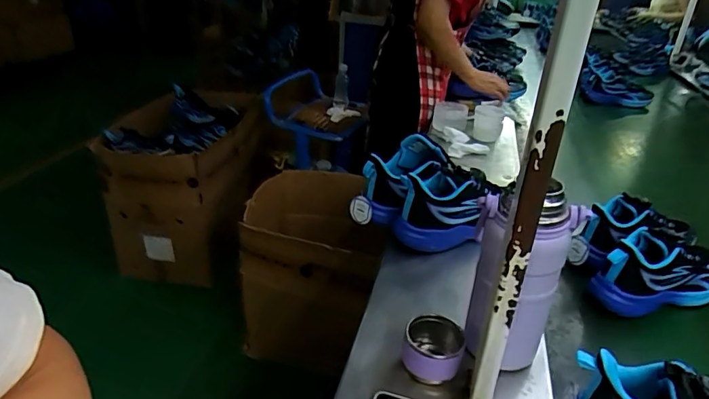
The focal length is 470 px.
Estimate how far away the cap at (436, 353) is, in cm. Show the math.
Opposite edges: (432, 314), (432, 384)
Physical span ≈ 8.3 cm
Span in the image = 384 - 314 = 70 px
Distance = focal length × physical span / span in the image = 470 × 8.3 / 70 = 55.7 cm
